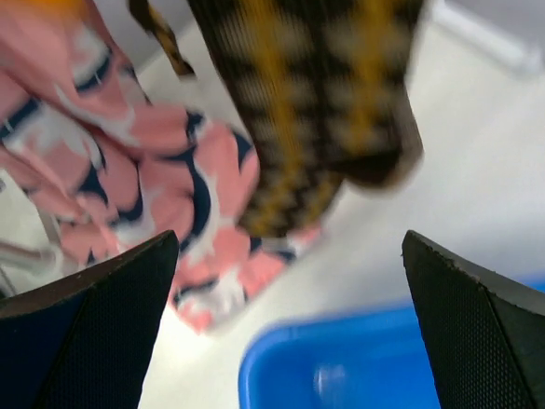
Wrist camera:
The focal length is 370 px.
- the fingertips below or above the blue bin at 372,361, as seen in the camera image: above
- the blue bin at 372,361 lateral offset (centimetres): right 8.3
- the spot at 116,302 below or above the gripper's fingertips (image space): below
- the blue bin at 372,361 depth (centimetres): 38.6
